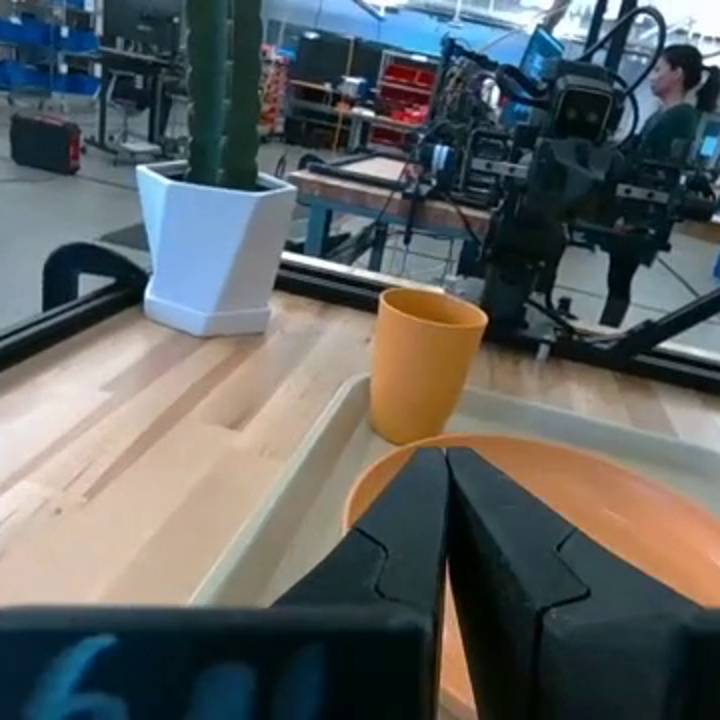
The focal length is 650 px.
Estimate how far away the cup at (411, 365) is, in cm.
45.8
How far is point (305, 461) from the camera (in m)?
0.415
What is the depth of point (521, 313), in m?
0.744
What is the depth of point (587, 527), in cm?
41.1
